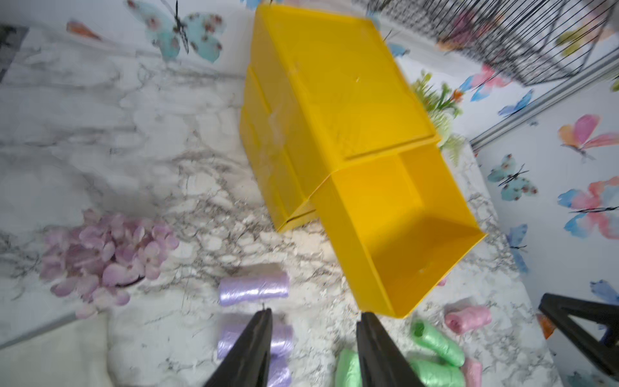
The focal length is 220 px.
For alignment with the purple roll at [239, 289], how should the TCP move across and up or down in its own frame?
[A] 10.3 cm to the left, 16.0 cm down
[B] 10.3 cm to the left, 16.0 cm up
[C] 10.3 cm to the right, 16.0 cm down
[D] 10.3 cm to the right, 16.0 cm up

[A] 10.3 cm to the left, 16.0 cm down

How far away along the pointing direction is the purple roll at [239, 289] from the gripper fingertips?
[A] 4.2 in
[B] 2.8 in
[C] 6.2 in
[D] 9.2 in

[C] 6.2 in

